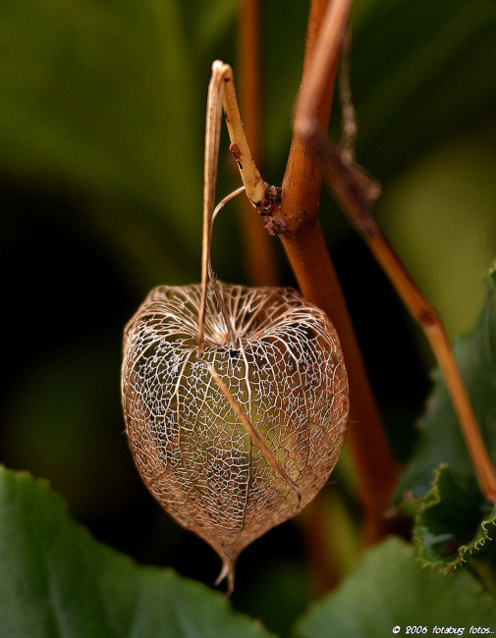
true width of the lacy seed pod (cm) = 3.7
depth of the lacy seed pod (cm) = 16.5
